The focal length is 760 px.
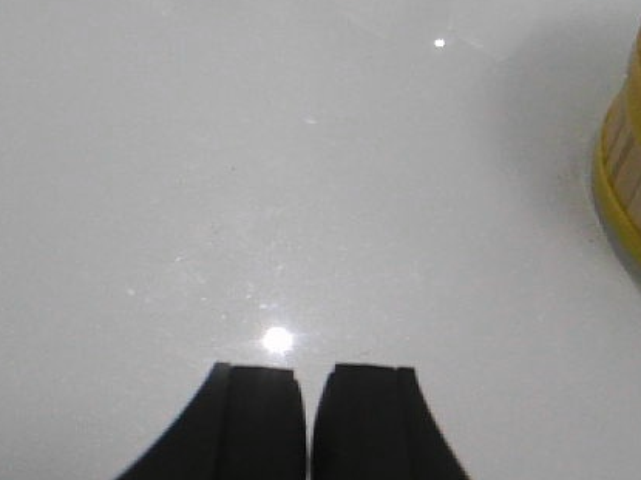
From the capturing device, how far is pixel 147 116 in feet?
1.492

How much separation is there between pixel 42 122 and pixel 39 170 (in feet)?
0.133

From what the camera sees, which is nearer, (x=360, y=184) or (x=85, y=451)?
(x=85, y=451)

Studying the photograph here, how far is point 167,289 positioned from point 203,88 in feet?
0.501

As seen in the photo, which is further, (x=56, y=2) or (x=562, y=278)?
(x=56, y=2)

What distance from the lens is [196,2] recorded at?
53.1cm

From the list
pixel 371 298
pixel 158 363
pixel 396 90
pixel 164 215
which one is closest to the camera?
pixel 158 363

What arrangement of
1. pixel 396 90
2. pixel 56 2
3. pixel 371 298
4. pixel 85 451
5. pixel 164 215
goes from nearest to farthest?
pixel 85 451 < pixel 371 298 < pixel 164 215 < pixel 396 90 < pixel 56 2

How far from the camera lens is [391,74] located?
48.7 cm

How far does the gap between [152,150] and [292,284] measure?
125 millimetres

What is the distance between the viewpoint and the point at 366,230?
0.404 meters

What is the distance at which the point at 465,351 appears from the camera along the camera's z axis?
14.10 inches

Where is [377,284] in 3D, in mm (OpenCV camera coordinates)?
(29, 23, 382)

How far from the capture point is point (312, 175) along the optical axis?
1.408 ft

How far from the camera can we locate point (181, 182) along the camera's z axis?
1.386ft

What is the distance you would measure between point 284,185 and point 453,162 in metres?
0.099

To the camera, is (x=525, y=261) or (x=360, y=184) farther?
(x=360, y=184)

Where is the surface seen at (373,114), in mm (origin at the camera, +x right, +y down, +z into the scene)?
(32, -76, 462)

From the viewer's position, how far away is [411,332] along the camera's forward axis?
36.4 cm

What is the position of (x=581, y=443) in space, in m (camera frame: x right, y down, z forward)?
(0.113, 0.089, 0.331)

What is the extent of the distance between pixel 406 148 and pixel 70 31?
0.241 meters

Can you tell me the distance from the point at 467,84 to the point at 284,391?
407 mm

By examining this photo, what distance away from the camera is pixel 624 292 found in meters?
0.382
